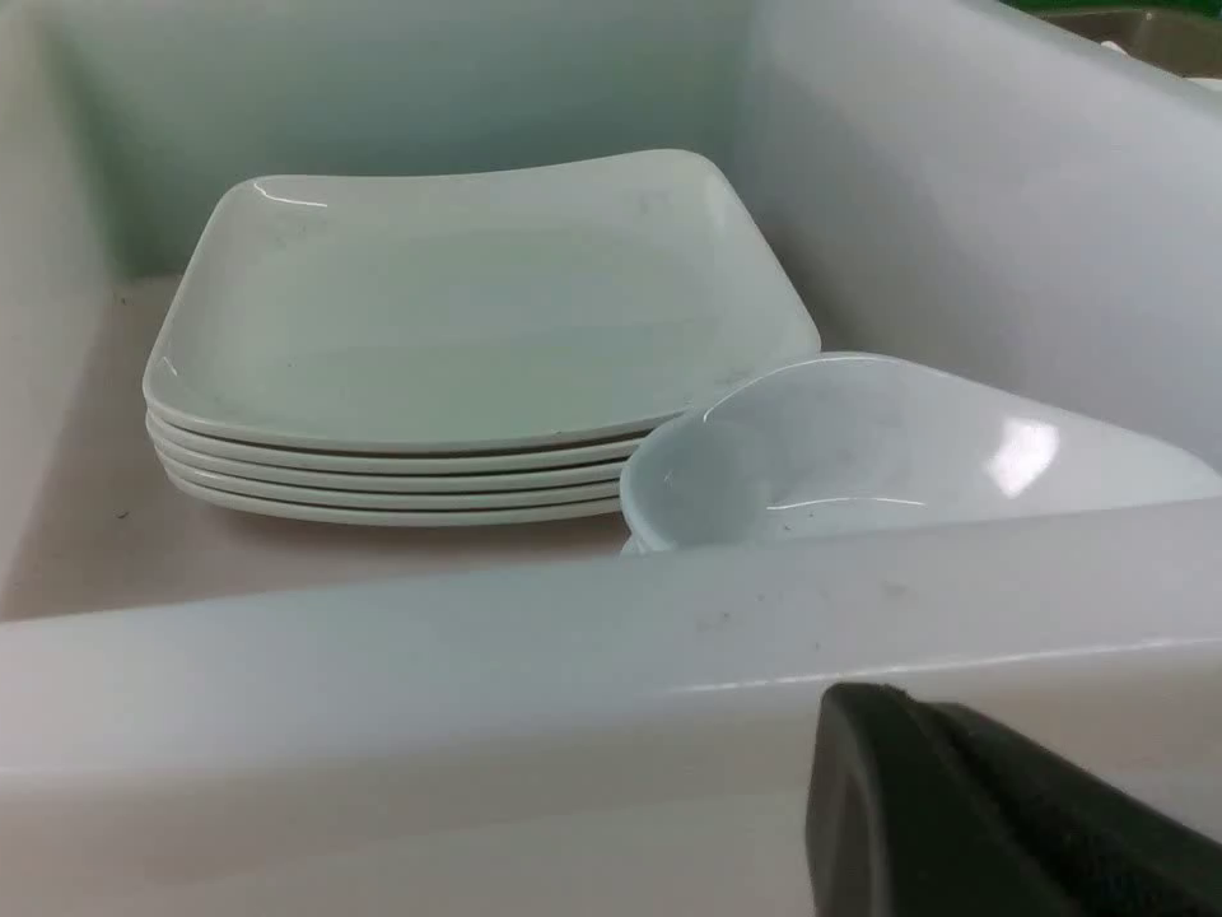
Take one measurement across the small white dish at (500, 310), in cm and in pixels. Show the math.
Actual span ≈ 23.0 cm
Opposite edges: (161, 328), (791, 286)
Apparent span = √((791 − 161)² + (328 − 286)²) = 631 px
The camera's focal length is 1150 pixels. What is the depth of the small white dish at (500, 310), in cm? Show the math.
Depth = focal length × actual span / apparent span = 1150 × 23.0 / 631 = 41.9 cm
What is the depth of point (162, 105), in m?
0.562
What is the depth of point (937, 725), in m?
0.105
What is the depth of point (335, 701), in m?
0.137
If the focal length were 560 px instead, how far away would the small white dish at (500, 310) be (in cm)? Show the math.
Depth = focal length × actual span / apparent span = 560 × 23.0 / 631 = 20.4 cm
